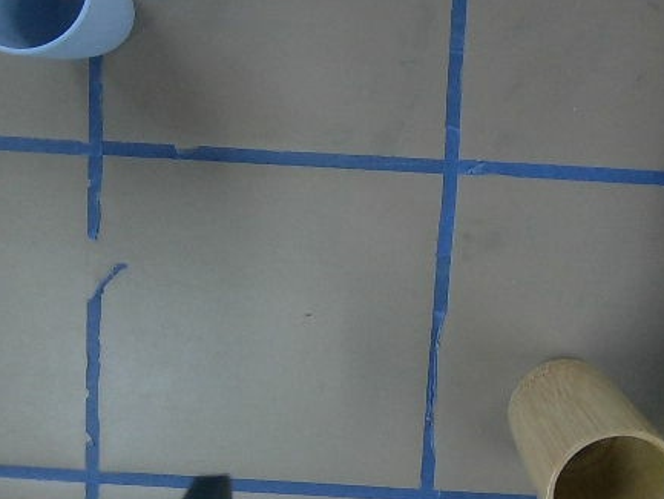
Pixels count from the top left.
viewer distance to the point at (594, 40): 45.7 centimetres
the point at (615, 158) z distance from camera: 46.7 centimetres
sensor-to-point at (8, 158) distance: 50.7 centimetres
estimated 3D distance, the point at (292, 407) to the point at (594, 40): 32.7 centimetres
